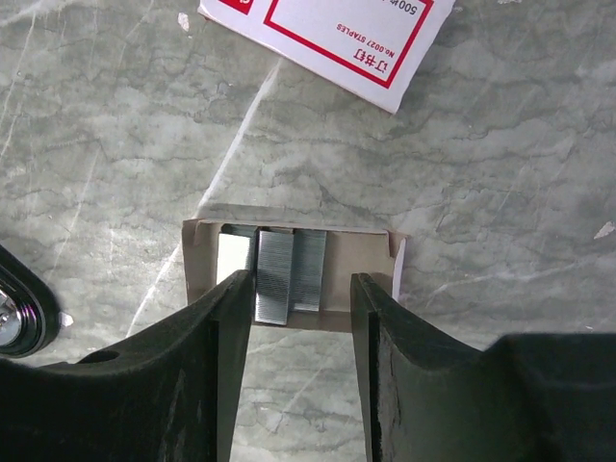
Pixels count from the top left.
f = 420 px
**Question:** What's the camera's distance to the spot at pixel 352,174 (mm)? Roughly is fine. Digits only.
**Answer:** 147

**Question:** What's the camera's distance to the spot at pixel 42,156 (mm)? Roughly is fine. Digits only.
**Answer:** 158

**Question:** What's the camera's distance to the spot at pixel 294,66 (mm)? Roughly is fine. Digits only.
**Answer:** 138

